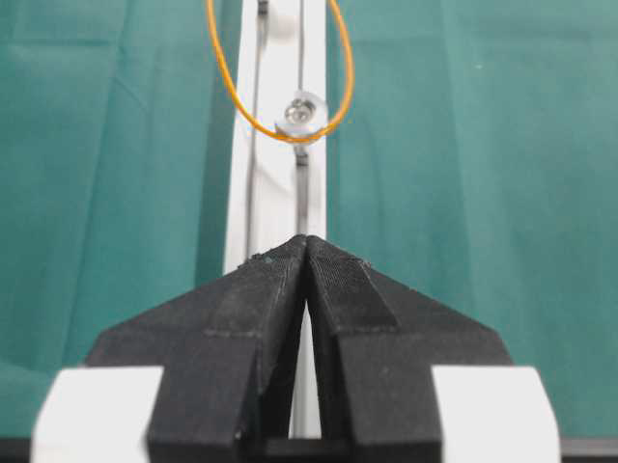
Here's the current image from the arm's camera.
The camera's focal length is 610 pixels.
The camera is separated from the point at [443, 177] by 40.8 centimeters.
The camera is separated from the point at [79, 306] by 37.4 centimeters.
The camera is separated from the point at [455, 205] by 39.8 centimeters.
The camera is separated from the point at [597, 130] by 42.5 centimeters.
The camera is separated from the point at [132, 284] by 38.0 centimeters.
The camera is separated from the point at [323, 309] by 7.4 centimeters.
